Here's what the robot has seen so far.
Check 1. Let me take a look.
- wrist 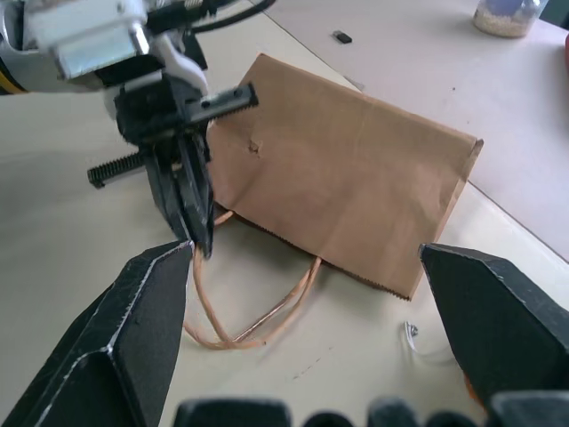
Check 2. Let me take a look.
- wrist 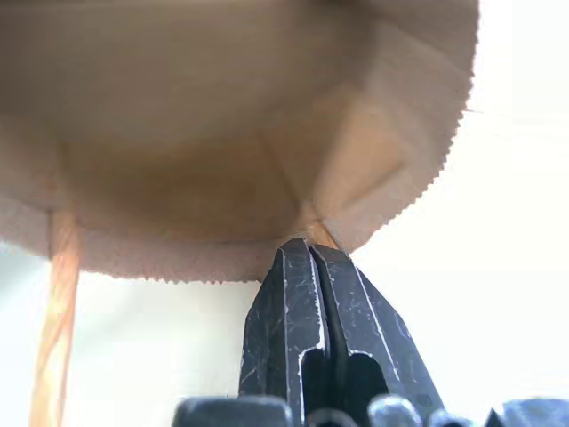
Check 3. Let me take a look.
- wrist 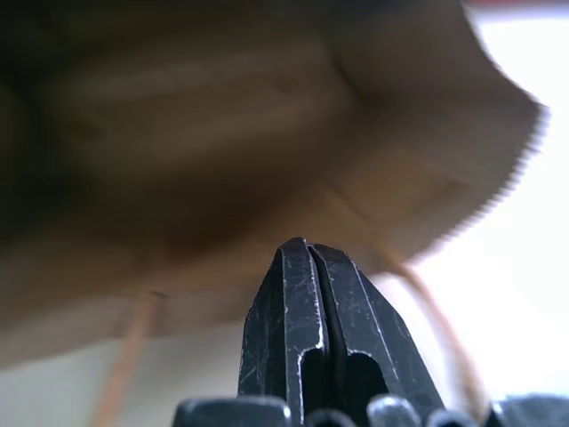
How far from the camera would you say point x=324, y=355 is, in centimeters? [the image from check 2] 6.0 centimetres
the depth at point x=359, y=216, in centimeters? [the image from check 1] 25.1 centimetres
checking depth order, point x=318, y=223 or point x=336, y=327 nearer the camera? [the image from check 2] point x=336, y=327
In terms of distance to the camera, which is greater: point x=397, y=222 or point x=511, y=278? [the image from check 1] point x=397, y=222
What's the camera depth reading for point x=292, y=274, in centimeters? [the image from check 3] 7.3 centimetres
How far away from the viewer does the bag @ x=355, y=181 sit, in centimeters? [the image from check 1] 25.9 centimetres
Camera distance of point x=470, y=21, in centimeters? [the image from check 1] 52.3 centimetres
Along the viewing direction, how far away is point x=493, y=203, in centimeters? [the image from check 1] 29.1 centimetres
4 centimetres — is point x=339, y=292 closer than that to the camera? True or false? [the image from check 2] false
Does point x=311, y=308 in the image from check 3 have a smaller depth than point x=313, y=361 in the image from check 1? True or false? true
